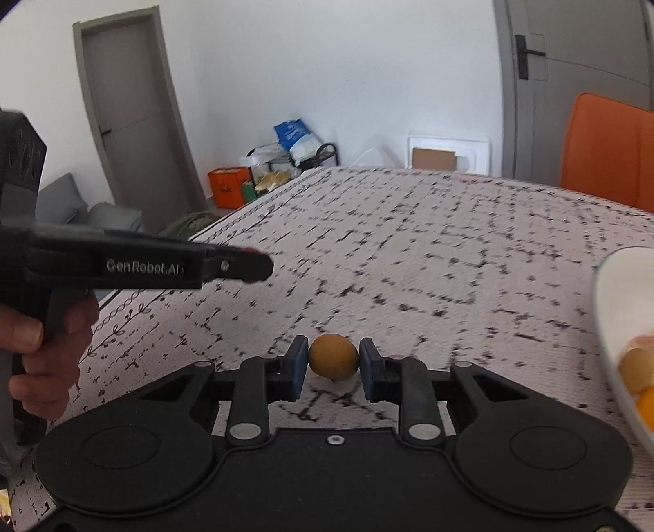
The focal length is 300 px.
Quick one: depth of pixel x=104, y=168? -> 171.7cm
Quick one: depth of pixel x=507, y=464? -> 4.2cm
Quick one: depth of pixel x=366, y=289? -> 22.8cm
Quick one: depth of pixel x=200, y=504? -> 3.5cm
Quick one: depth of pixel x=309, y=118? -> 180.9cm
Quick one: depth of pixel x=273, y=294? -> 24.2cm
